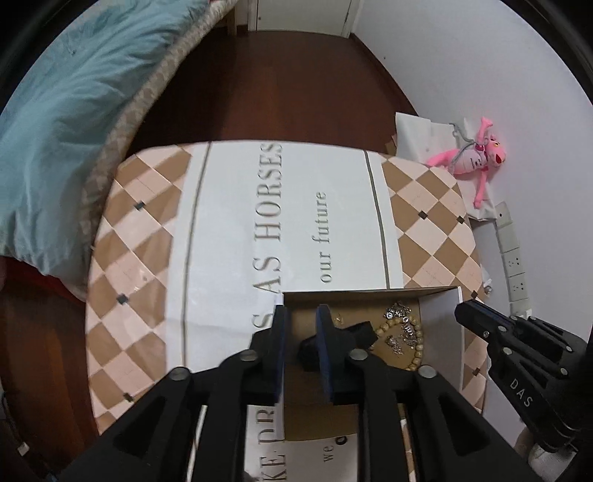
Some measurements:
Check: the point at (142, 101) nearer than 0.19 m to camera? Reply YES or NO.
NO

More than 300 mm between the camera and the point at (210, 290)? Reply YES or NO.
NO

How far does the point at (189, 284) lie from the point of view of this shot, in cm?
22 cm

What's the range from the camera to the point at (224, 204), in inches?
10 in

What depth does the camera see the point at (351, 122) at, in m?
0.95 m

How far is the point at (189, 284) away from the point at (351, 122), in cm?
105 cm

